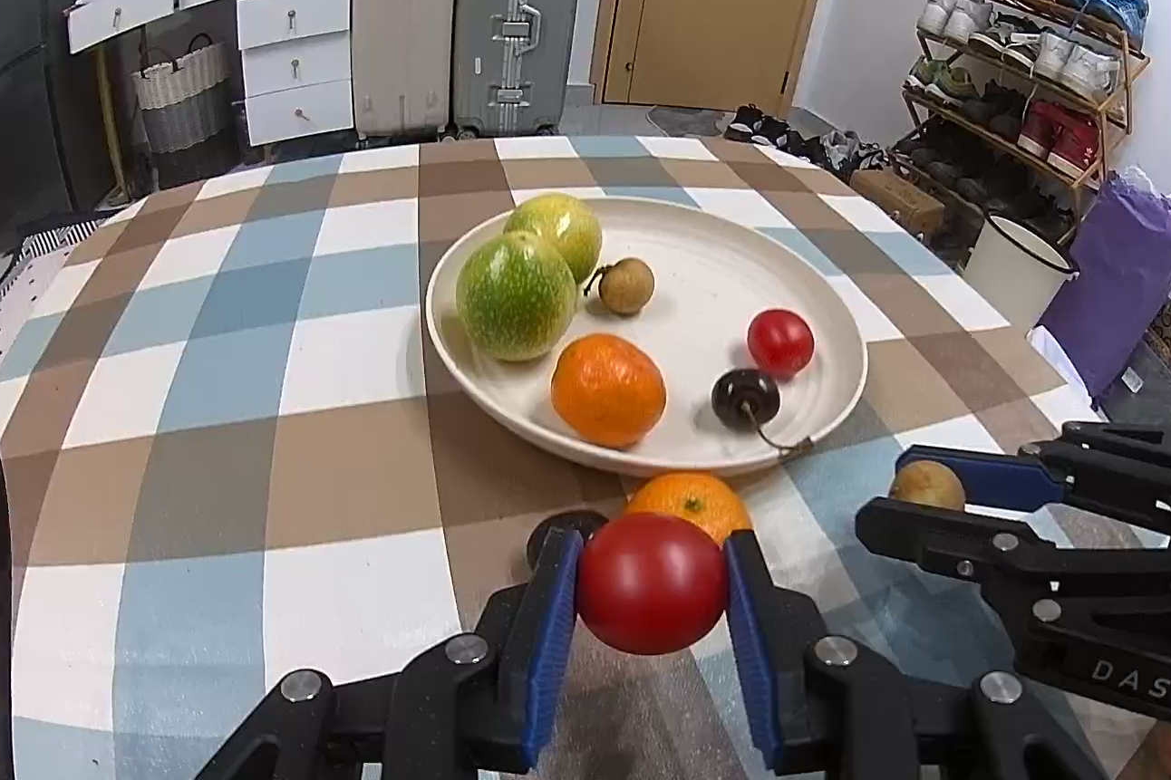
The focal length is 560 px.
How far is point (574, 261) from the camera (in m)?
0.241
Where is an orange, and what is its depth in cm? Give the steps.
Pixel: (609, 389)
Edge pixels: (562, 350), (651, 428)
Span in the image = sqrt((651 - 562)^2 + (428 - 350)^2) = 118 px
Real span: about 4.1 cm
Distance from the camera = focal length * real span / span in the image = 560 * 4.1 / 118 = 19.5 cm
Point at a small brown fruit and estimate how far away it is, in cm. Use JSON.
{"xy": [926, 482], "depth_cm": 15.8}
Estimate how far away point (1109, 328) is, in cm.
94.1
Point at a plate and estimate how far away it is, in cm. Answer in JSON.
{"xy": [720, 274], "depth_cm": 30.9}
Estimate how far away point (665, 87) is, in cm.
200.0
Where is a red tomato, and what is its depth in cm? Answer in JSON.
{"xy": [649, 576], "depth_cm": 10.4}
